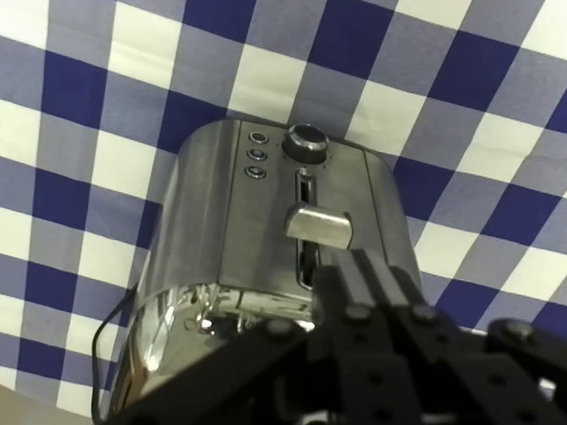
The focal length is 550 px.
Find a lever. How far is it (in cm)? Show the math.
Location: (319, 227)
Edges: (286, 218), (353, 234)
Size in pixels = √((353 − 286)² + (234 − 218)²) = 69 px
Physical size ≈ 3.1 cm
Depth = focal length × physical size / size in pixels = 550 × 3.1 / 69 = 24.7 cm
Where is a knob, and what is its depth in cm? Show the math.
Location: (305, 144)
Edges: (284, 140), (327, 147)
Size in pixels = √((327 − 284)² + (147 − 140)²) = 44 px
Physical size ≈ 2.6 cm
Depth = focal length × physical size / size in pixels = 550 × 2.6 / 44 = 32.5 cm
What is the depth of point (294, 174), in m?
0.32
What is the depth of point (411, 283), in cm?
14.9
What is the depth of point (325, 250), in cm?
26.2
